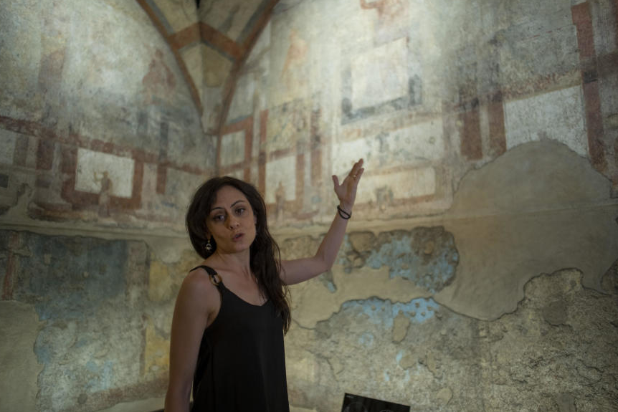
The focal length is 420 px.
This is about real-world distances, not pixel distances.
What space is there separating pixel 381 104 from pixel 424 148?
587 mm

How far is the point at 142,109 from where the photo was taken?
433 cm

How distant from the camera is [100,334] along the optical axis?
3640mm

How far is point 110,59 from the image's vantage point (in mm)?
4090

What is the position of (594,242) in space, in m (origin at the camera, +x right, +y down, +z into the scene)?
(1.76, 0.23, 2.60)

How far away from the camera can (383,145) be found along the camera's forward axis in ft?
11.8

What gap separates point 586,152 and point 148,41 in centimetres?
419

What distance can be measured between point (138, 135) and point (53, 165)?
928mm

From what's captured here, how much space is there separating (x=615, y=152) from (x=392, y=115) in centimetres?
160

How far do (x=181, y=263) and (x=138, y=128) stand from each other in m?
1.48

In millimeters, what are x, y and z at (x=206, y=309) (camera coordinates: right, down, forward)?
(-335, 336, 1341)

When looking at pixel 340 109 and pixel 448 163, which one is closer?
pixel 448 163

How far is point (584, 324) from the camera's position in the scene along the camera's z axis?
2565 millimetres

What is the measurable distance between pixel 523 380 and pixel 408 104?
2213mm

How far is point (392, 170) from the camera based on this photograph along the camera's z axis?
3525 mm

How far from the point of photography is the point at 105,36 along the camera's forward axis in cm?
408

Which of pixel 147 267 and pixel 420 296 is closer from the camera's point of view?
pixel 420 296

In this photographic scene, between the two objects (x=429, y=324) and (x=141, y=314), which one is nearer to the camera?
(x=429, y=324)

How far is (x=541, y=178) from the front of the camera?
2.84 meters

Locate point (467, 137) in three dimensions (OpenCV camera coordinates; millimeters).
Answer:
(1206, -523, 3193)

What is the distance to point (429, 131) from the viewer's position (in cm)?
339
